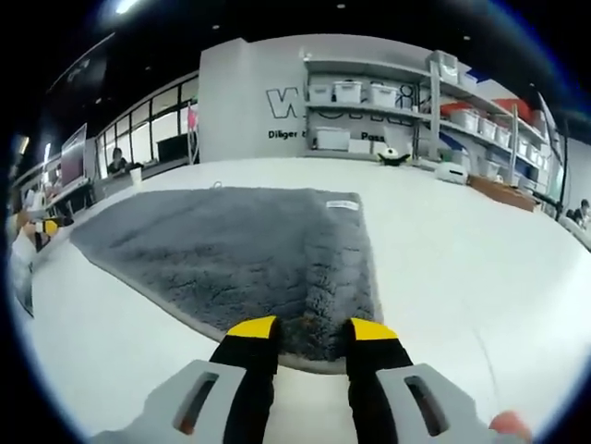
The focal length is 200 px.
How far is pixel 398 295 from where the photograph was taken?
14.3 cm

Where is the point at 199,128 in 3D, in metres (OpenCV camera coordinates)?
(-1.634, -1.592, 2.371)

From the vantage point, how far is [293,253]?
184mm

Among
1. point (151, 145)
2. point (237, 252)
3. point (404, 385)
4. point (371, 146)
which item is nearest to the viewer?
point (404, 385)

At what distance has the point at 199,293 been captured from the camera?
0.448 feet

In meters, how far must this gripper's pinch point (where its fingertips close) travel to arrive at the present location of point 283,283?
0.04

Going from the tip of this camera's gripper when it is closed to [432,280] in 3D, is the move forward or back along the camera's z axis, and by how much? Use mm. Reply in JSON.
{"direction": "forward", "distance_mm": 27}

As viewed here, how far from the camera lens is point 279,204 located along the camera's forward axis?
1.010 ft

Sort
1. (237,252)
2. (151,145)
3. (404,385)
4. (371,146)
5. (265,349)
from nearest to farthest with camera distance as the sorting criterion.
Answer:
(404,385) → (265,349) → (237,252) → (371,146) → (151,145)

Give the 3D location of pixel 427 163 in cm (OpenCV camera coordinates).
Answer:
(55.5, -31.4, 73.5)

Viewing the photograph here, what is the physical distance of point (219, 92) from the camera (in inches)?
83.80

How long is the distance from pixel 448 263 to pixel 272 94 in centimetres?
287.8

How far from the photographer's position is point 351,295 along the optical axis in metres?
0.13

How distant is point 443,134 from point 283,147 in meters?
2.40

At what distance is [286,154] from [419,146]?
1890 mm

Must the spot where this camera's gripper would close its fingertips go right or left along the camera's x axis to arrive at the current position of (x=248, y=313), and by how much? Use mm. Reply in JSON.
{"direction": "left", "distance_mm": 50}

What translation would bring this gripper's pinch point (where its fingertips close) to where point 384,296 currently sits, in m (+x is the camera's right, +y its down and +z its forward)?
(0.052, -0.003, 0.015)

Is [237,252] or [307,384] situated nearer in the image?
[307,384]

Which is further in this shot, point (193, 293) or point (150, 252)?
point (150, 252)

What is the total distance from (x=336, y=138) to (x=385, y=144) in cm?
59.4

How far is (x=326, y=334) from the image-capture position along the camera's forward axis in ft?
0.33

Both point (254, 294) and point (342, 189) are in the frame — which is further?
point (342, 189)

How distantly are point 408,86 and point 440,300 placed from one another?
2984 millimetres

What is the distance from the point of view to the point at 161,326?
4.11 inches

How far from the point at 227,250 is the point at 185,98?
4301mm

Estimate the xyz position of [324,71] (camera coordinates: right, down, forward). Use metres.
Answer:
(0.234, -2.041, 1.868)

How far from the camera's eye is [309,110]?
226.1cm
